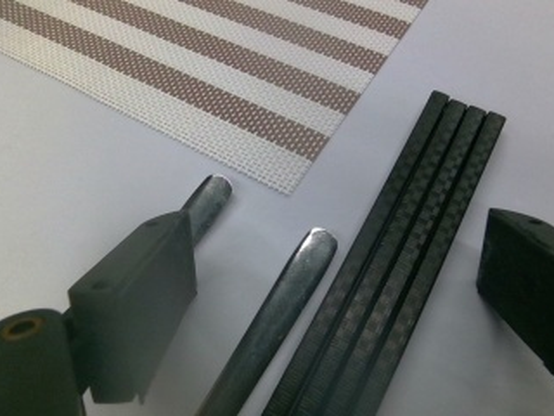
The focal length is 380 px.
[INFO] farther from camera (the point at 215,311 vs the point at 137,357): the point at 215,311
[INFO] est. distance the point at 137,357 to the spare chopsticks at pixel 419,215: 0.08 metres
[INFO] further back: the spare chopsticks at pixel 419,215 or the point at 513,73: the point at 513,73
